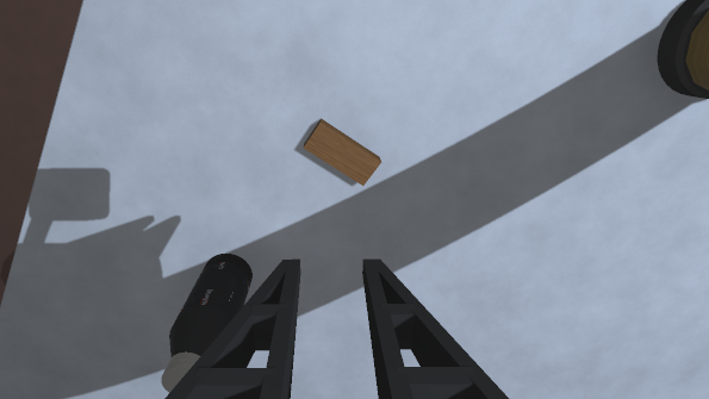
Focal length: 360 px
The sideways and vertical offset from the gripper's axis to the bottle is 97mm left and 148mm down.
Getting the TCP in line with the point at (268, 13) takes 46mm left and 76mm up.
The left/right gap between the gripper fingers and the block measures 13mm right.
The sideways correction needed to align the end effector with the point at (698, 229) is 365mm right.
Moving straight along its axis, the tool tip reaches the level of the block after 213mm.
Looking down the gripper's axis, the fingertips are behind the bottle by 144mm.
